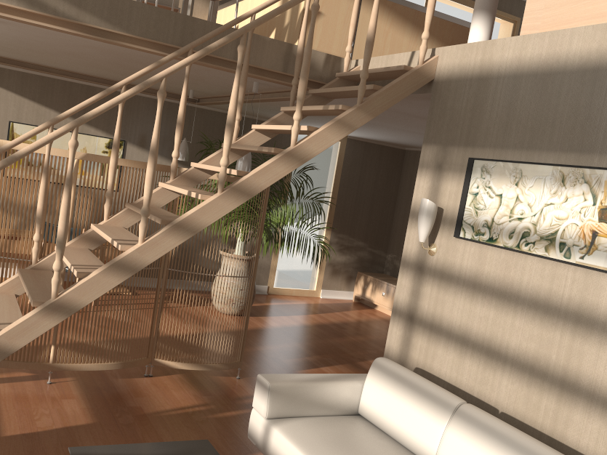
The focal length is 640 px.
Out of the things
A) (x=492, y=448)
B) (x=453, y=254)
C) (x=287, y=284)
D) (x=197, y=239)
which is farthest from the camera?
(x=287, y=284)

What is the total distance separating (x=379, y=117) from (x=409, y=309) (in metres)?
2.57

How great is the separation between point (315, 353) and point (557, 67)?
12.6ft

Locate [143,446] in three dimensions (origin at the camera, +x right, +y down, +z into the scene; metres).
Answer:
(-0.78, 1.07, 3.10)

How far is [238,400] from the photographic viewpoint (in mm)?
4785

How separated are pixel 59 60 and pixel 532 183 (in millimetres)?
4990

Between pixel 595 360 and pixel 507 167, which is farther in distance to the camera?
pixel 507 167

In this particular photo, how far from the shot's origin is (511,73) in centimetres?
373

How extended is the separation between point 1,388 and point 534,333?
3392mm

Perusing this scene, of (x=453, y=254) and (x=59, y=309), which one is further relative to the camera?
(x=453, y=254)

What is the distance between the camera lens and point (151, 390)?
15.3ft

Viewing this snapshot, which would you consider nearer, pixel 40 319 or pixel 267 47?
pixel 40 319

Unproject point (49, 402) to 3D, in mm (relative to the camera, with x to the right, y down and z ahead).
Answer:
(-1669, 1147, 4158)

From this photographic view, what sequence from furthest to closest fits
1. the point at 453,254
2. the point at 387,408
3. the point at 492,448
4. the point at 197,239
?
the point at 197,239
the point at 453,254
the point at 387,408
the point at 492,448

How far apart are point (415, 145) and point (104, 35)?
5.61 m

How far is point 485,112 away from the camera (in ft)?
12.7

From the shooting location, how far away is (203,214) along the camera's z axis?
3678mm

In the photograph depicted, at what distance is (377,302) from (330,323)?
1.43 meters

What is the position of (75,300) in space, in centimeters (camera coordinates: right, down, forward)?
(-122, 39, 340)

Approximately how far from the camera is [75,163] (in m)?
4.34

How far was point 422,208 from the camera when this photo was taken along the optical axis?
13.3 ft

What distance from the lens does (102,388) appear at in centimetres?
455

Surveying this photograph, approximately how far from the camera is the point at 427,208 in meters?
4.02
